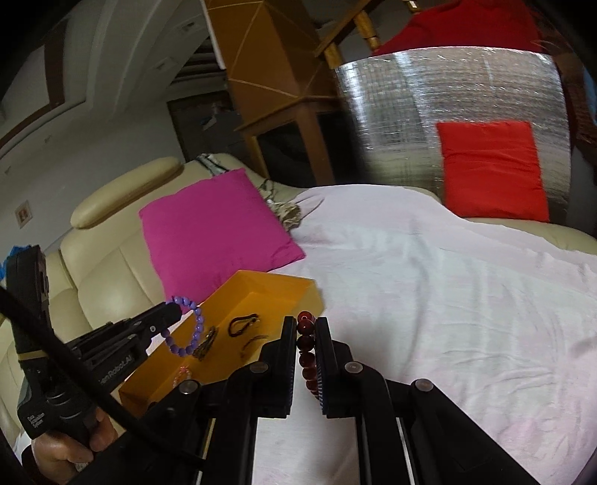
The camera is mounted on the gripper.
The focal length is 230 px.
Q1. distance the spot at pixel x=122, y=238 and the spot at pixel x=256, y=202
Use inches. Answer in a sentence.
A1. A straight line from the spot at pixel x=122, y=238 to the spot at pixel x=256, y=202 would be 19.1 inches long.

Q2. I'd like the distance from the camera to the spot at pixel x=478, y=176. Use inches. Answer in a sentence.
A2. The spot at pixel x=478, y=176 sits 21.3 inches from the camera.

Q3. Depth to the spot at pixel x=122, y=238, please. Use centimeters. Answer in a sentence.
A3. The camera sees the spot at pixel x=122, y=238 at a depth of 59.9 centimeters.

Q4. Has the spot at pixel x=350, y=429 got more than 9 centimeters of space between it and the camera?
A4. Yes

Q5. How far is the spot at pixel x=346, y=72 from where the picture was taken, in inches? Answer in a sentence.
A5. The camera is separated from the spot at pixel x=346, y=72 by 28.3 inches.

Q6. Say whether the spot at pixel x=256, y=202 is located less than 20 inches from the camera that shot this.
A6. No

